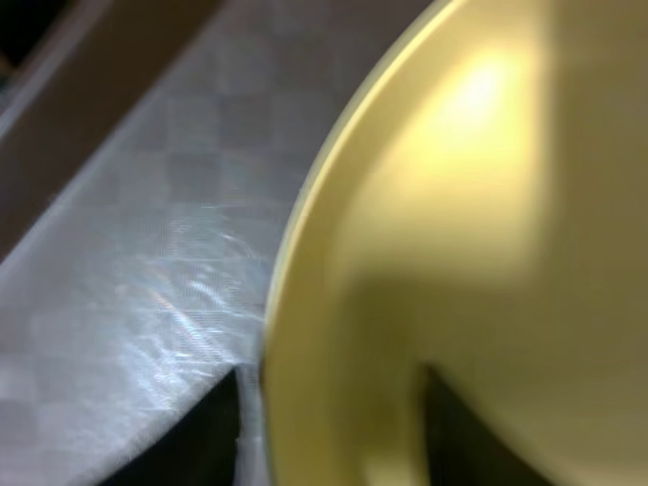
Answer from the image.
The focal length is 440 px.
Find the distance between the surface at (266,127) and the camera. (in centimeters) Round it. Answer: 10 cm.
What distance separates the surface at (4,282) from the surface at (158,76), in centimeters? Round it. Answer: 6 cm.
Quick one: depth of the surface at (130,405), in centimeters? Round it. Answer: 11 cm.
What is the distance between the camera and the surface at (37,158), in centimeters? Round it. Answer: 10 cm.
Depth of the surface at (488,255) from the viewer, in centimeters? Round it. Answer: 9 cm.
